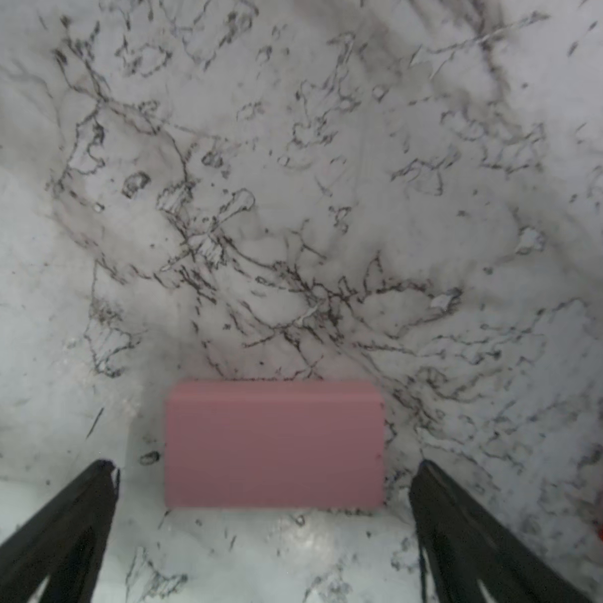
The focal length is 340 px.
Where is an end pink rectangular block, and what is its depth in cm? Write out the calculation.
Location: (266, 442)
Opposite edges: (166, 444), (383, 444)
Apparent span = 383 - 166 = 217 px
Physical span ~ 5.9 cm
Depth = focal length * physical span / apparent span = 340 * 5.9 / 217 = 9.2 cm
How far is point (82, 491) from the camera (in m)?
0.081
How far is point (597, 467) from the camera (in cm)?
10.9
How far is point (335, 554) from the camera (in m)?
0.108
